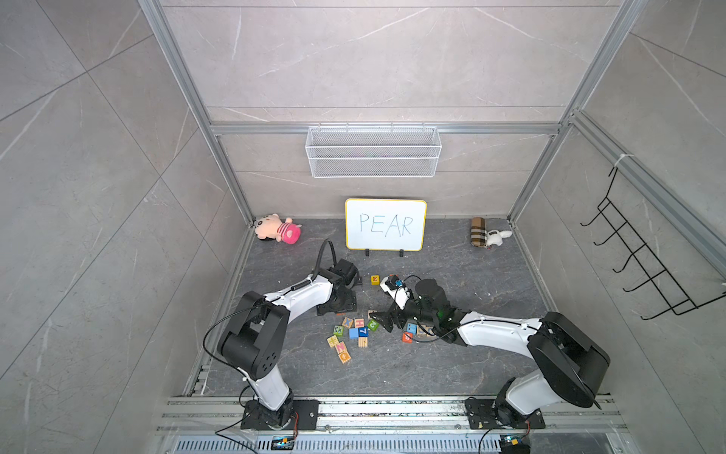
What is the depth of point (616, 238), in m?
0.751
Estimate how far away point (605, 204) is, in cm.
77.9
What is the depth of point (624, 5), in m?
0.696
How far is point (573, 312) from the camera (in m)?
0.929
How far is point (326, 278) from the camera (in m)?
0.664
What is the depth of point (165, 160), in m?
0.762
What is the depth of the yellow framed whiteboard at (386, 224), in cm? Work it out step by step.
Actual span ≈ 20.4 cm
Endpoints: (386, 198), (386, 250)
Span in pixels = 250 - 198 = 52 px
Focal length ≈ 280 px
Depth = focal length * actual span / span in pixels = 280 * 20.4 / 52 = 109.8 cm
